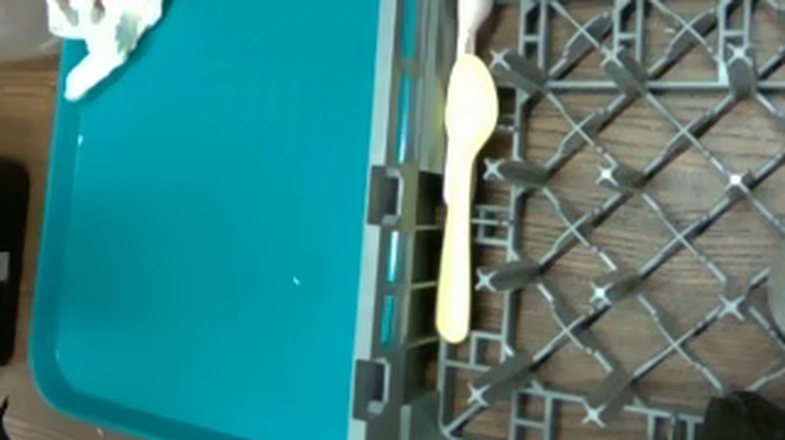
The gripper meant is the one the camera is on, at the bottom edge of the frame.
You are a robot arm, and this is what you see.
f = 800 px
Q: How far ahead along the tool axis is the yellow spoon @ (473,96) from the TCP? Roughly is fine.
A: Around 32 centimetres to go.
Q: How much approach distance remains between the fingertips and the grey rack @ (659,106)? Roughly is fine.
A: Close to 31 centimetres.
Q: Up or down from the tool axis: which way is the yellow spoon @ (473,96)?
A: Move down.
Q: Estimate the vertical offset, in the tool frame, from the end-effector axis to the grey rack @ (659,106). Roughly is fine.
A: Shift 8 centimetres down.
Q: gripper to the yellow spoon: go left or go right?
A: Right, as far as I can tell.
